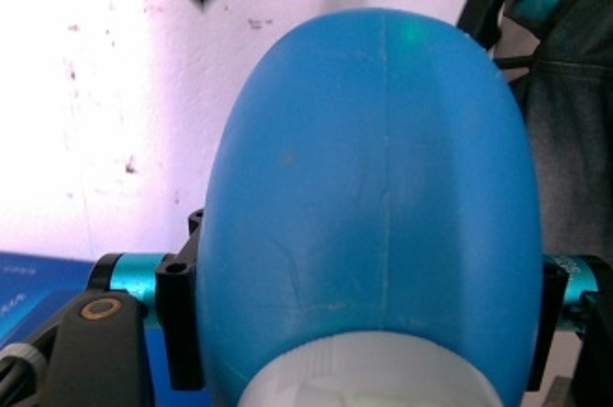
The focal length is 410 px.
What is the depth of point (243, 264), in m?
0.069
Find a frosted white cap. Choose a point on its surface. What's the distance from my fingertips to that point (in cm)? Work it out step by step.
Where the fingertips would meet: at (341, 251), depth ≈ 11.4 cm
Frosted white cap: at (369, 389), depth ≈ 5.2 cm
Ahead = object depth - fingertip depth = 5.2 - 11.4 = -6.2 cm
Right of the fingertips ≈ -0.2 cm
Down from the fingertips ≈ 1.4 cm
Distance = sqrt(ahead^2 + right^2 + down^2) = sqrt((-6.2)^2 + (-0.2)^2 + 1.4^2) = 6.4 cm
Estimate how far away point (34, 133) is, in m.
0.306
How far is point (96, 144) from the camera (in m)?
0.308
